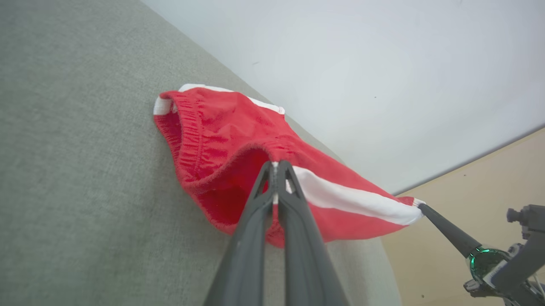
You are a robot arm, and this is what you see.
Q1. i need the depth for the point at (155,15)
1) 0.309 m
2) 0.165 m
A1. 1

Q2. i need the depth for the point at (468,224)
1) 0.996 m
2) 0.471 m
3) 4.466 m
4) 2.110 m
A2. 1

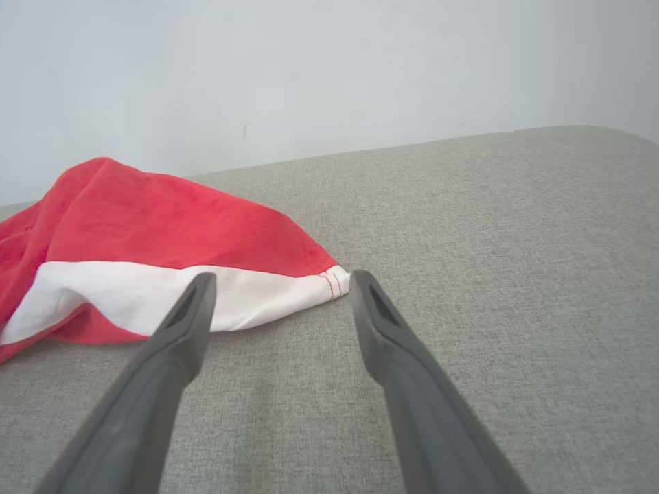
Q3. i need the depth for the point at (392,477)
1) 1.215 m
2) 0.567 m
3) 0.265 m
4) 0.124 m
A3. 4

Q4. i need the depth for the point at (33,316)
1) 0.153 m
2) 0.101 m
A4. 1

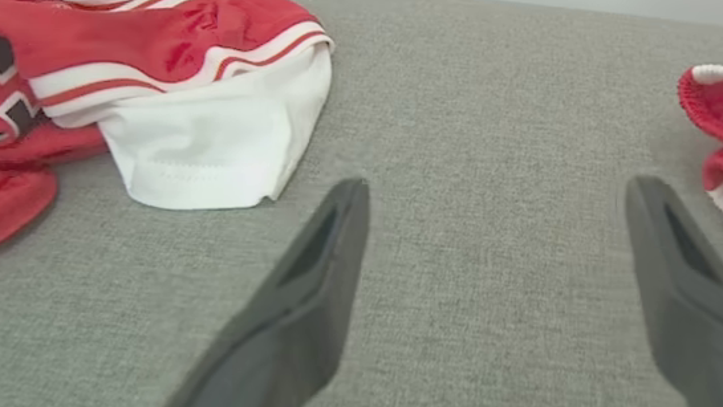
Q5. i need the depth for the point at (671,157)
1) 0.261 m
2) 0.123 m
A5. 1

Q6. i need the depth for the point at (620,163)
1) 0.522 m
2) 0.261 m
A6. 2

